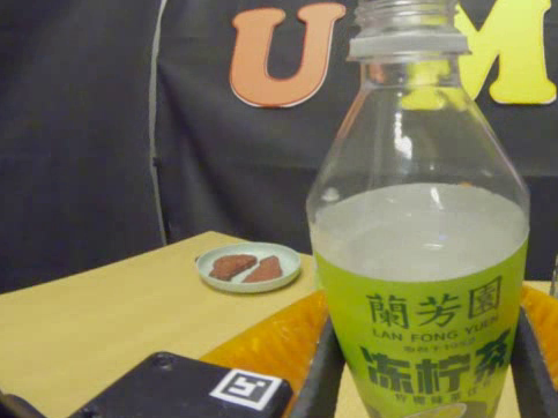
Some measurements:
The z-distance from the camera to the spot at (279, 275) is 0.679 m.
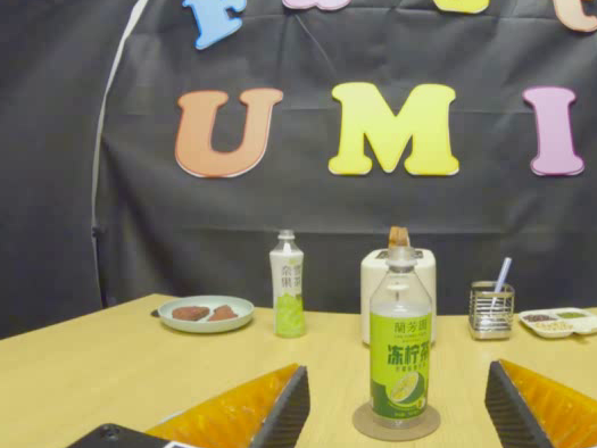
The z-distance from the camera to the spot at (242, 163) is 0.983 m.
